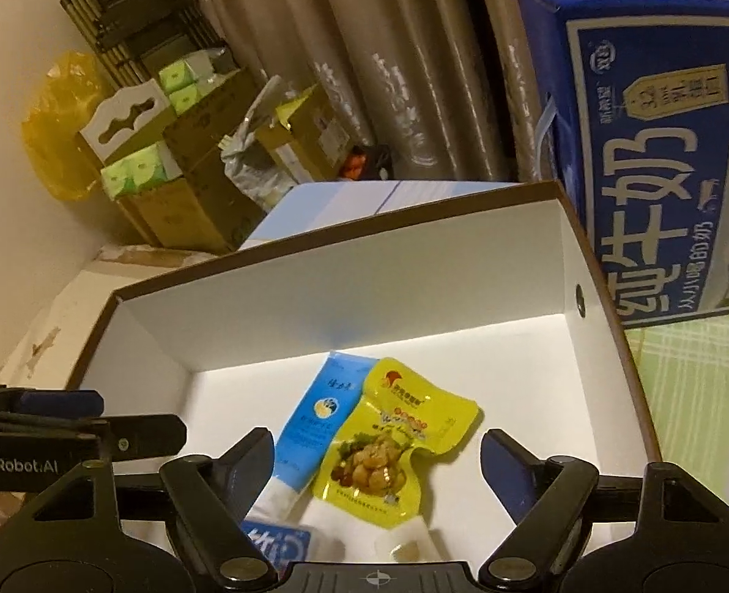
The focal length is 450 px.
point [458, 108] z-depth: 1.343 m
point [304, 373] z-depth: 0.365 m
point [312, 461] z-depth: 0.289 m
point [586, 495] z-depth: 0.073 m
